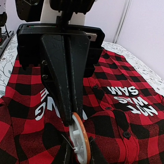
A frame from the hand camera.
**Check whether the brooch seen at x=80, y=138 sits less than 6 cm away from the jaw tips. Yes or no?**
Yes

